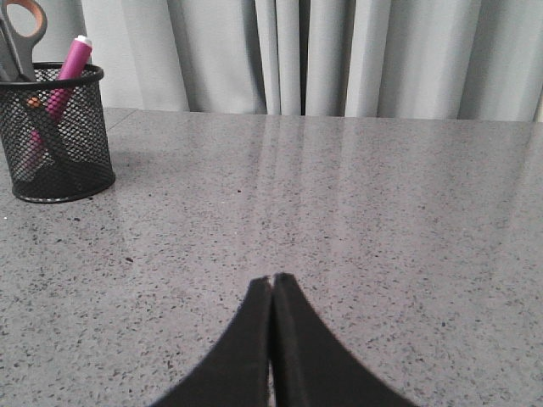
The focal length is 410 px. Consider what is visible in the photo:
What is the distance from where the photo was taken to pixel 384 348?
208 millimetres

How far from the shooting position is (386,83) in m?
0.604

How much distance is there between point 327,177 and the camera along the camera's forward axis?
395 mm

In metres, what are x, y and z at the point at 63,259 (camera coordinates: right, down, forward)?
(-0.135, 0.041, 0.267)

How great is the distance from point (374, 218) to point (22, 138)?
27.7cm

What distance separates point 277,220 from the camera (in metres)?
0.320

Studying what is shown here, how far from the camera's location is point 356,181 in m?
0.389

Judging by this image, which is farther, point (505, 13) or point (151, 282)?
point (505, 13)

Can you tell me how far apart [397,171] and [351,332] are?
0.230m

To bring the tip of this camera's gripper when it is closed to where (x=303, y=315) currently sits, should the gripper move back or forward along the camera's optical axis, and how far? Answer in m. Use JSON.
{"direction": "back", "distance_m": 0.028}

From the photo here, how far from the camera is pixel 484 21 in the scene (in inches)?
22.15

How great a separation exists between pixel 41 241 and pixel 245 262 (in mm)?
142

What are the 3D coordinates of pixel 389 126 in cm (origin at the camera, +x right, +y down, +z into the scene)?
(14.9, -8.9, 54.4)

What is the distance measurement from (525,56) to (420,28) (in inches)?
5.66

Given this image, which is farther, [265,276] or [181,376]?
[265,276]

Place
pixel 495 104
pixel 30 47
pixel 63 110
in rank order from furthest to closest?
pixel 495 104, pixel 30 47, pixel 63 110

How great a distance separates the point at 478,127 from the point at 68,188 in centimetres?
48.7

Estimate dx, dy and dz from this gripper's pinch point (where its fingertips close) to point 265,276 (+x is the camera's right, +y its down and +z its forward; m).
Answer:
(-0.007, 0.019, 0.139)

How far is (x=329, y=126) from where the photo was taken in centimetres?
54.3

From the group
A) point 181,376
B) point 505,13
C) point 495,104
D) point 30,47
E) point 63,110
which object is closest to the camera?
point 181,376

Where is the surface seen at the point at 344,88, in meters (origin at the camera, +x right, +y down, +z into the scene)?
(0.102, -0.155, 0.605)

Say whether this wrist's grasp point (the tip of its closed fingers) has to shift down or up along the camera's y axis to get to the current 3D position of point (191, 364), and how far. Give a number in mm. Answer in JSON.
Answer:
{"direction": "down", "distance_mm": 48}

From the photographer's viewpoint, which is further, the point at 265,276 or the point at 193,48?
the point at 193,48

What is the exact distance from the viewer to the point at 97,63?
0.589 meters

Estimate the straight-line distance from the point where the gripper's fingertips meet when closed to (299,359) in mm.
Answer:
45

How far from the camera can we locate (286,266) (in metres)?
0.266

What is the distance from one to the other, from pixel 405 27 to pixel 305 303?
563 millimetres
